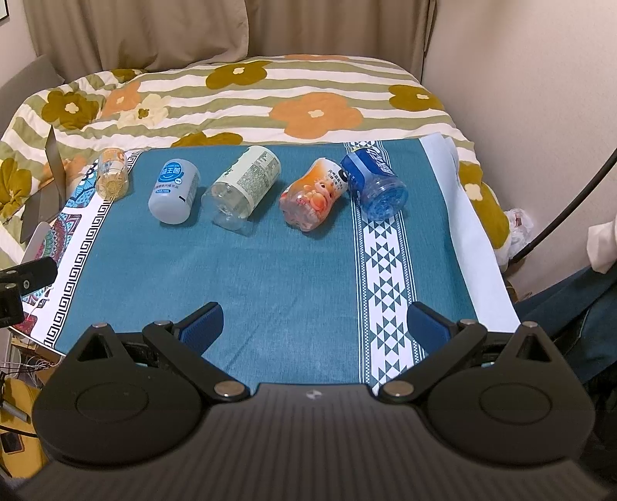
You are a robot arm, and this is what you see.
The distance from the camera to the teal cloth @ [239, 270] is 33.5 cm.
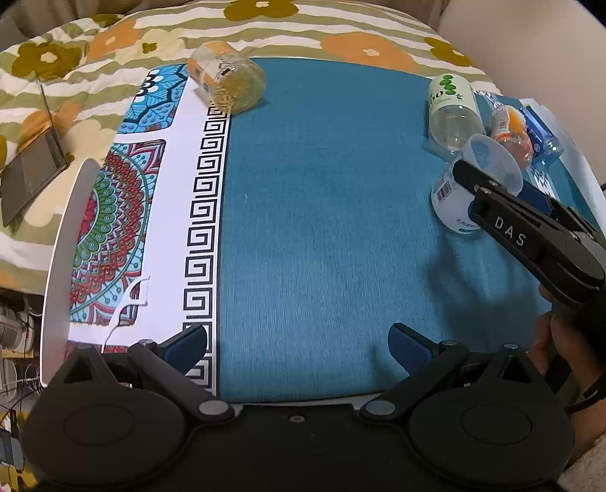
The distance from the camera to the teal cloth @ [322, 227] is 22.3 cm.
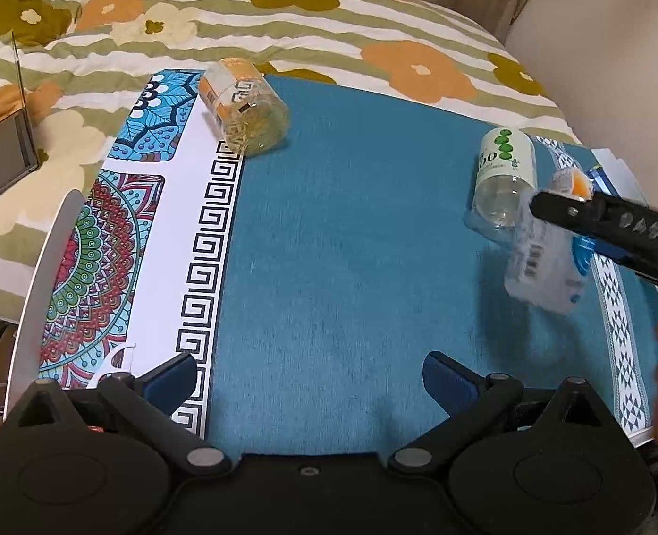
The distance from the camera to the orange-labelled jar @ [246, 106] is 25.4 cm.
